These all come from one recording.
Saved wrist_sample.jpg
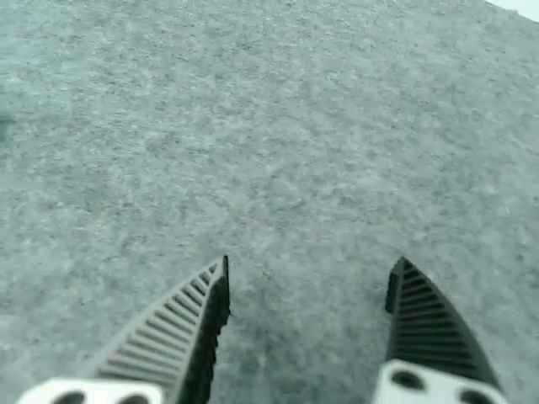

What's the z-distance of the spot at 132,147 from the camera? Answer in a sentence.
The depth is 20.4 cm.
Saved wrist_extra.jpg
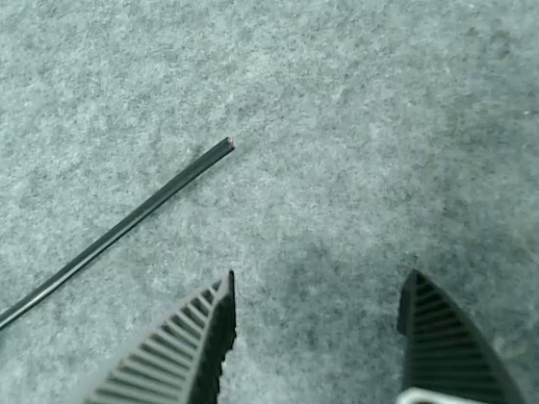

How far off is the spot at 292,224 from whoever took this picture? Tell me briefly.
16.7 cm or so.
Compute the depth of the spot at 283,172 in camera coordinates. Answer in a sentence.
I'd say 17.5 cm.
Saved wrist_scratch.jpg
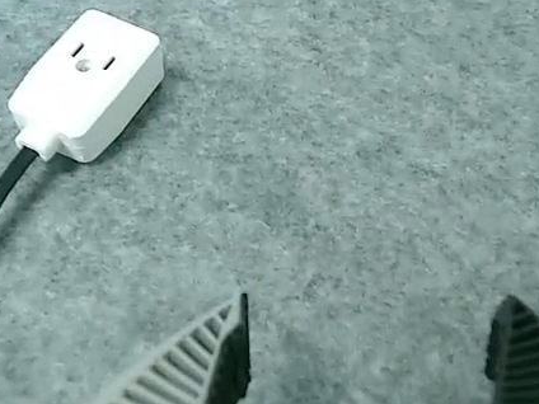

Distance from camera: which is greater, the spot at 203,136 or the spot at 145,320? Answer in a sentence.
That's the spot at 203,136.
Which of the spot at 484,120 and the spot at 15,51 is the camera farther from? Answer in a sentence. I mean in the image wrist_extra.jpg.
The spot at 15,51 is deeper.
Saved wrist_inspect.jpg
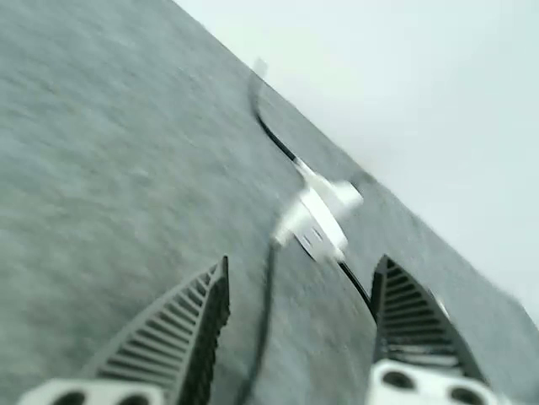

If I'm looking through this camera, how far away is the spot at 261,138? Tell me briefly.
Roughly 36.4 cm.
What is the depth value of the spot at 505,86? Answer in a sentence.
That's 41.9 cm.
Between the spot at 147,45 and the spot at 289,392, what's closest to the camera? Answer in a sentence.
The spot at 289,392 is in front.
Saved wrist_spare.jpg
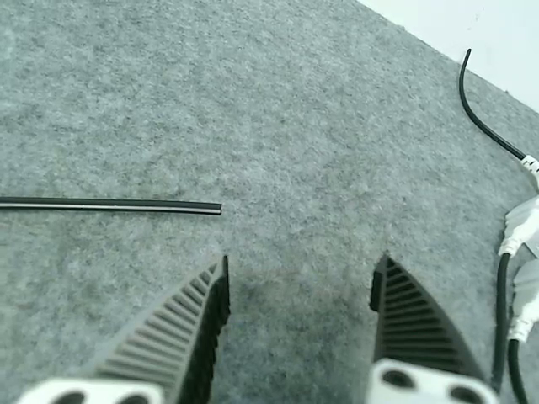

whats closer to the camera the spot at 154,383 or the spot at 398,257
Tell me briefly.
Going with the spot at 154,383.
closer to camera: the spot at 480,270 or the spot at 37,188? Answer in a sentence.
I'd say the spot at 37,188.
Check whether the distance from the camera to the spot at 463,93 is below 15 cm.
no
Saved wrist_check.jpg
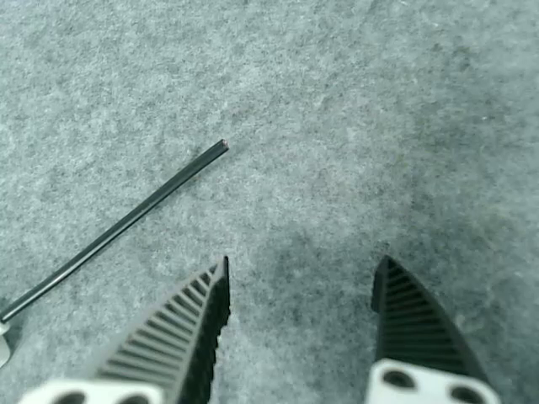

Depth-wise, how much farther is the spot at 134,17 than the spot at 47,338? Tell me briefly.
Roughly 4.8 cm.
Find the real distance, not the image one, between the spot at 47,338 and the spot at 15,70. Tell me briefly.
Straight line: 16.5 cm.
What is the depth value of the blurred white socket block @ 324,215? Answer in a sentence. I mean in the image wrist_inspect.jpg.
The blurred white socket block @ 324,215 sits about 30.4 cm away.
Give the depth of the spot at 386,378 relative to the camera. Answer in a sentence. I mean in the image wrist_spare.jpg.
The spot at 386,378 sits about 7.4 cm away.
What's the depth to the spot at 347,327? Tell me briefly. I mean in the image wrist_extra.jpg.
Close to 15.0 cm.
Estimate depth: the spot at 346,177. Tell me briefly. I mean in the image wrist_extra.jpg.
Roughly 16.8 cm from the viewpoint.
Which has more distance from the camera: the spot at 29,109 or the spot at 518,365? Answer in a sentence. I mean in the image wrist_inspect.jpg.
That would be the spot at 518,365.
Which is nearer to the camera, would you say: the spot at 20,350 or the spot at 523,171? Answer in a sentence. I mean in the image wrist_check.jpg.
That would be the spot at 523,171.
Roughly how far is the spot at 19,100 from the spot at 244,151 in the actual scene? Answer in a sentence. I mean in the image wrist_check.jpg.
That's roughly 14.7 cm.
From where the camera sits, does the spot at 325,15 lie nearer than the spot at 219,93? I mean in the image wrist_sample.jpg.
no
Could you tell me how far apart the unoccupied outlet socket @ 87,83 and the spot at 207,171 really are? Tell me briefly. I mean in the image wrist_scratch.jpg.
Just about 4.8 cm.
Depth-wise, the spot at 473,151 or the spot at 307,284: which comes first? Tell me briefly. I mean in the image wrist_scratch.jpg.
the spot at 307,284
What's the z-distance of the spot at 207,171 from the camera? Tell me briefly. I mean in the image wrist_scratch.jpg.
Roughly 20.4 cm.
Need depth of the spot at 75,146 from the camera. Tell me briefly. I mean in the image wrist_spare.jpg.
Looks like 18.3 cm.
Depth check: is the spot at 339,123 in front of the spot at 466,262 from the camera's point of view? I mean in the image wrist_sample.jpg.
no
